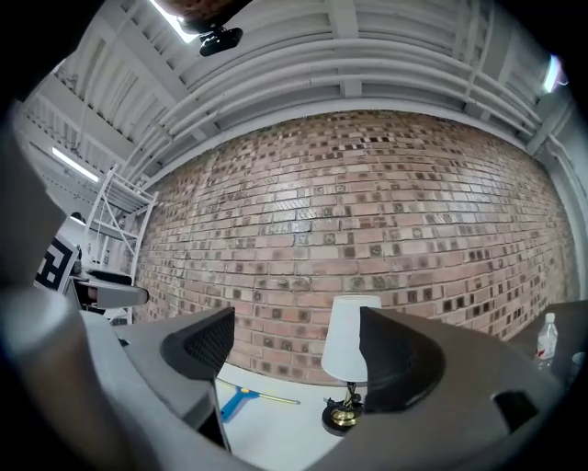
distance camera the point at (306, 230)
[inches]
Close to 23.7 in.
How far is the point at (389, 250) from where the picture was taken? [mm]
About 481 mm.
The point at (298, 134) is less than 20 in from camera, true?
nope
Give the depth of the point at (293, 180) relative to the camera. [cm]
About 71.2 cm.
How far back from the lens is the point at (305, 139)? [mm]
I'd say 816 mm.
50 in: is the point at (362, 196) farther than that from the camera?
nope
